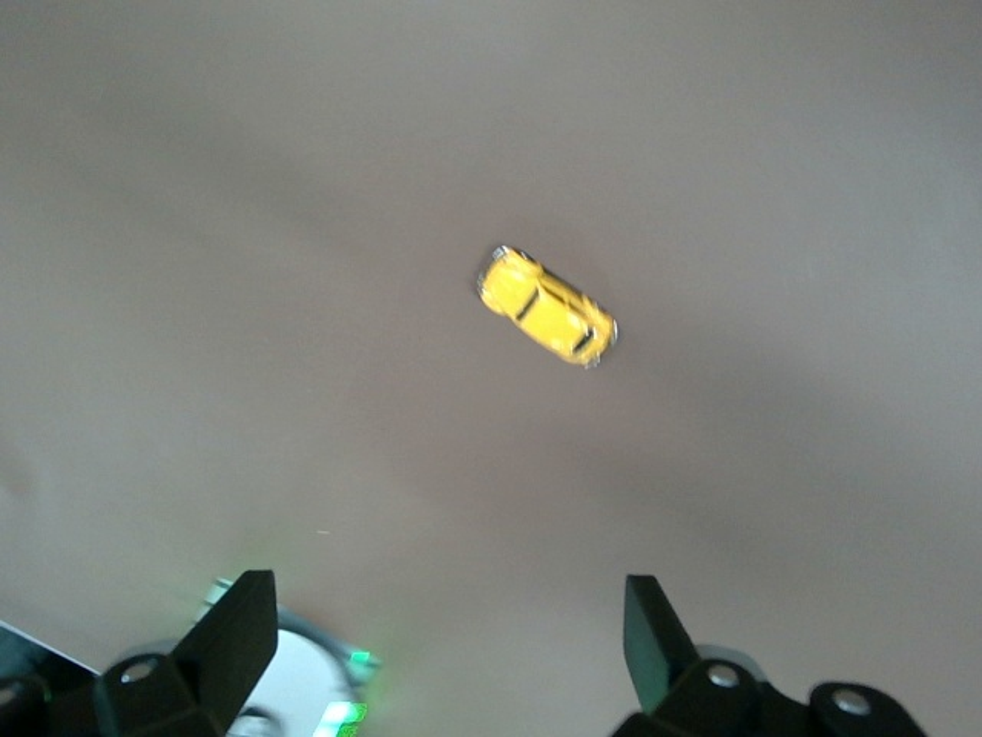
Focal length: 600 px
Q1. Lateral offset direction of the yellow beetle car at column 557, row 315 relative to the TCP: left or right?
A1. Looks like right.

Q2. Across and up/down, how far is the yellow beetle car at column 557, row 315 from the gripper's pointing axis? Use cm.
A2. Go 5.9 cm to the right and 6.8 cm up.

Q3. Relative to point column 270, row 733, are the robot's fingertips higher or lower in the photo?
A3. In the photo, the robot's fingertips appear higher than point column 270, row 733.

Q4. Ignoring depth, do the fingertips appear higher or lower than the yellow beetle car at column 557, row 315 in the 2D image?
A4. In the 2D image, the fingertips appear lower than the yellow beetle car at column 557, row 315.

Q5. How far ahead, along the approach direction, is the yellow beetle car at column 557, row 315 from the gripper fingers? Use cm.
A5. Approx. 27.7 cm.

